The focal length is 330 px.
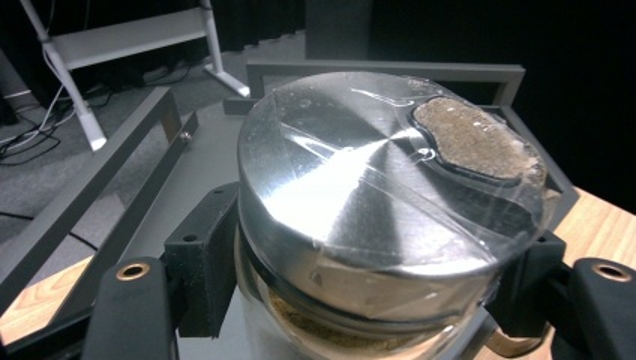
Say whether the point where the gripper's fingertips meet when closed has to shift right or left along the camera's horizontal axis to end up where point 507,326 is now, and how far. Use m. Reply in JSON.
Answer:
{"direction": "right", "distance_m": 0.036}

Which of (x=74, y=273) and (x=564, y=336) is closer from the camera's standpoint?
(x=564, y=336)

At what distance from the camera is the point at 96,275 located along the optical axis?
0.18 meters

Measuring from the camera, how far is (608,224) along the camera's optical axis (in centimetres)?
38.2

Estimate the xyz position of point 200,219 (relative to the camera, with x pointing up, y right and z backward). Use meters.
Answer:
(-0.010, -0.028, -0.079)

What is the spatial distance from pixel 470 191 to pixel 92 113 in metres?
2.41

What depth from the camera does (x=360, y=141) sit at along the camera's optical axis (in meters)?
0.07

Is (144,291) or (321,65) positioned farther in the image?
(321,65)

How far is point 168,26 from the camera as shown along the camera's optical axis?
2107 mm

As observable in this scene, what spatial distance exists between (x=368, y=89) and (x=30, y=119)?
2.66m

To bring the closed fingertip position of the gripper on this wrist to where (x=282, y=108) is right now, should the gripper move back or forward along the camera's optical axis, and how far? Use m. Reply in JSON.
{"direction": "back", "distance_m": 0.034}

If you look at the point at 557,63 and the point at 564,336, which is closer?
the point at 564,336

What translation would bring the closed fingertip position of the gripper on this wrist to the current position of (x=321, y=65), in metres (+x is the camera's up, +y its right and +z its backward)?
(0.110, -0.006, -0.181)

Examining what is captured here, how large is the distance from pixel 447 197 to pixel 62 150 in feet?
7.40

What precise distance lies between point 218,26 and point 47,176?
1689mm

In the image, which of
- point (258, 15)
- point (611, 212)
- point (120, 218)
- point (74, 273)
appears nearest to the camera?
point (120, 218)

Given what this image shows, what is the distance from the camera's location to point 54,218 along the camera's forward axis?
15.8 cm

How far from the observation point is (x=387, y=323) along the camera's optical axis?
62 mm

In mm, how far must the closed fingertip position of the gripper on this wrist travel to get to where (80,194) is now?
149

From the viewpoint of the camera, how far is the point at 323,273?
58 mm

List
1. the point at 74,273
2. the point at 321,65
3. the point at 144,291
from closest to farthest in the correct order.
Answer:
1. the point at 144,291
2. the point at 321,65
3. the point at 74,273

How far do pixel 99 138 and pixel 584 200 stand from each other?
2.20m

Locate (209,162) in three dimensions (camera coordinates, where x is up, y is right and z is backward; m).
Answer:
(0.014, -0.090, -0.272)

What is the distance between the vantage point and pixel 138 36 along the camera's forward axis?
79.74 inches

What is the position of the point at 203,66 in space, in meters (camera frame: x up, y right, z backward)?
(0.971, -0.974, -2.786)

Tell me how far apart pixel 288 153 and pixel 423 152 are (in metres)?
0.03

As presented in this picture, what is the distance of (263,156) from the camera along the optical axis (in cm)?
6.7
